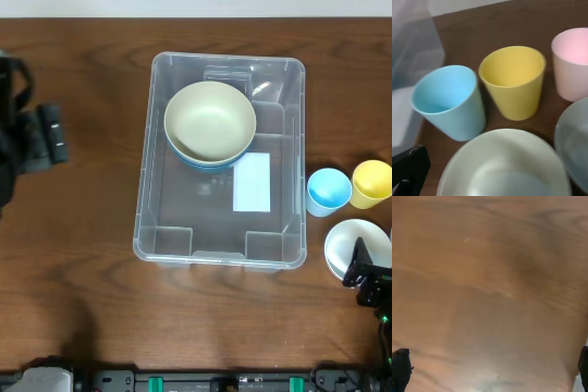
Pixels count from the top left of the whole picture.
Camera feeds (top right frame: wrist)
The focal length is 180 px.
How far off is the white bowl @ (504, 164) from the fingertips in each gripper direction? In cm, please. Left: 0.8 cm / down: 9.2 cm / forward: 9.0 cm
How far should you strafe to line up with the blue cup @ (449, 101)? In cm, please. Left: 8.7 cm
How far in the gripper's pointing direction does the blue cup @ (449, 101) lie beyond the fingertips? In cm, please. 15.4 cm
